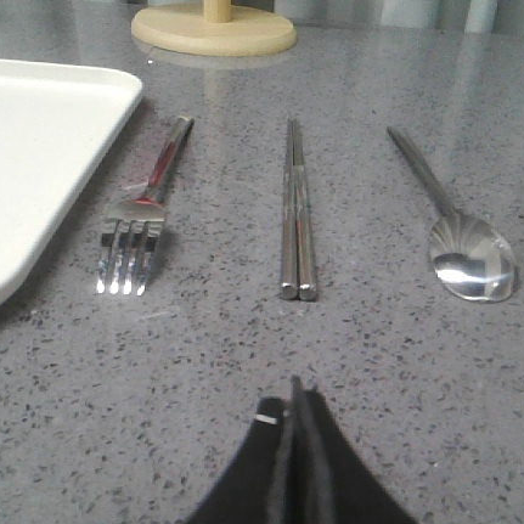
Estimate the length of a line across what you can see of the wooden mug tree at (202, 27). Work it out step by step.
Physical size ≈ 14.1 cm
Opposite edges: (131, 27), (293, 27)
Size in the image = 293 − 131 = 162 px
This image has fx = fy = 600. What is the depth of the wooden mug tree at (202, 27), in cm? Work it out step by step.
Distance from the camera = focal length × physical size / size in the image = 600 × 14.1 / 162 = 52.2 cm
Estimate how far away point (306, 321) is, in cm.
22.2
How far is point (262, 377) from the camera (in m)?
0.196
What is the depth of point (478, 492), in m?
0.166
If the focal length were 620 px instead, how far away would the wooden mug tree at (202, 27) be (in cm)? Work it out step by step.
Distance from the camera = focal length × physical size / size in the image = 620 × 14.1 / 162 = 54.0 cm
